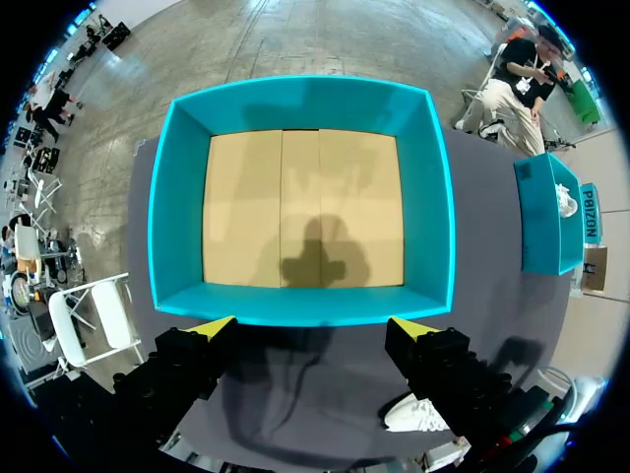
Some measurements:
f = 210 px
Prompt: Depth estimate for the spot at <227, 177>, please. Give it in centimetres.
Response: 33.6 centimetres or so.

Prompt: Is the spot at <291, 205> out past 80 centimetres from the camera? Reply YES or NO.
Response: NO

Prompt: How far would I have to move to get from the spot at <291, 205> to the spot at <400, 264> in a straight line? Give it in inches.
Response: roughly 8.3 inches

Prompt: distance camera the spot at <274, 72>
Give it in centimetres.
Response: It's 104.5 centimetres away.

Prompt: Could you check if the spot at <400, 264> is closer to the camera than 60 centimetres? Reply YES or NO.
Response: YES

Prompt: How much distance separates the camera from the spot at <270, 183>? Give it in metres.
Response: The camera is 0.337 metres from the spot at <270, 183>.

